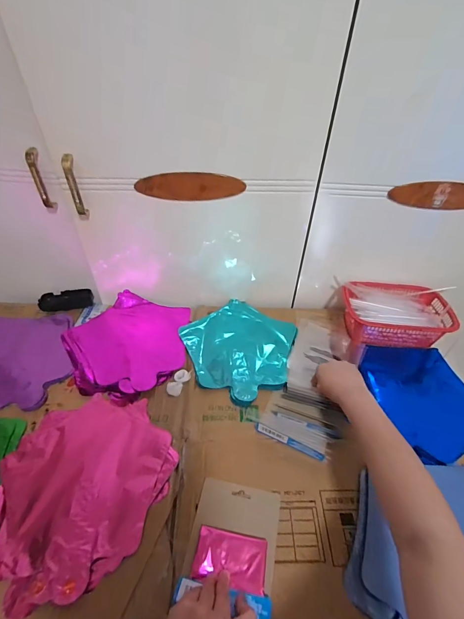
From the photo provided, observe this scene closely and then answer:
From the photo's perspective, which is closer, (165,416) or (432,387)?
(165,416)

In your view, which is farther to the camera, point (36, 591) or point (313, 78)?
point (313, 78)

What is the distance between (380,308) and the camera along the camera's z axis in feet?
2.207

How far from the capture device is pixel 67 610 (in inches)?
14.58

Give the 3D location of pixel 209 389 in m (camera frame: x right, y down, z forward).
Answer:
(-0.041, 0.148, 0.585)

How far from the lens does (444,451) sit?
1.707ft

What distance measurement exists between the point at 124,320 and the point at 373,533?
1.956ft

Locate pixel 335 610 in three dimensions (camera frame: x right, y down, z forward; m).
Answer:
(0.126, 0.368, 0.378)

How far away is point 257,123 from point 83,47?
0.322 m

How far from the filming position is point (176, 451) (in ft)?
1.634

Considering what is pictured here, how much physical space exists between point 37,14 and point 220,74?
0.294 meters

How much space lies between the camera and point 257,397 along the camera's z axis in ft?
1.892

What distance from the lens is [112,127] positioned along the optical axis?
56.0cm

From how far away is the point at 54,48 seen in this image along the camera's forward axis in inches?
18.93

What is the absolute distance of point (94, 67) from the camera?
20.27 inches

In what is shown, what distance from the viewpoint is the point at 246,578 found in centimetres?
38.9

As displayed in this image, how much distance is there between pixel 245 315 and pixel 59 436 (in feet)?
1.408

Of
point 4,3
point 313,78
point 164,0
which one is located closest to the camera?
point 4,3

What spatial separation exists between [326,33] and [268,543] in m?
0.844

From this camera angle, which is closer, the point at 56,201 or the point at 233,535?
the point at 233,535

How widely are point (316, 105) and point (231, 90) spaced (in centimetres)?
17.1

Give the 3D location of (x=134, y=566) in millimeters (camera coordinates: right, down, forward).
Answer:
(-125, 329, 400)

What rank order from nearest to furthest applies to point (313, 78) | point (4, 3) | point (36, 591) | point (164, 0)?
point (36, 591) → point (4, 3) → point (164, 0) → point (313, 78)
